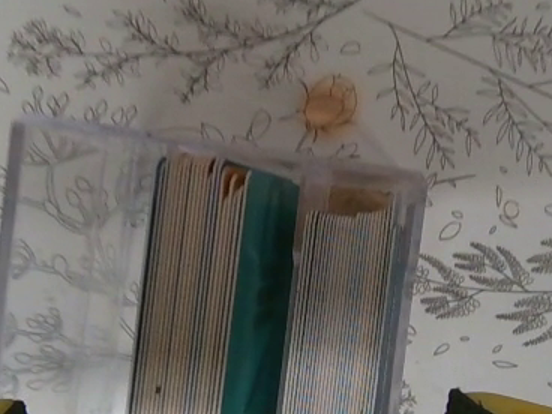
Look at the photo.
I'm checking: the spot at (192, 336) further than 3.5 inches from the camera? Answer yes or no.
yes

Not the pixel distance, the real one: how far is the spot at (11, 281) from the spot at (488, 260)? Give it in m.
Close to 0.158 metres.

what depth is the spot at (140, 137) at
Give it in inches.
I'd say 7.2 inches.

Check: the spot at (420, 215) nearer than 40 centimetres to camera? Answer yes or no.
yes

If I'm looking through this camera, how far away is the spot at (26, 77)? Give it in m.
Close to 0.177 metres.

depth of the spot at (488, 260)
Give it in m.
The camera is 0.206 metres from the spot at (488, 260).

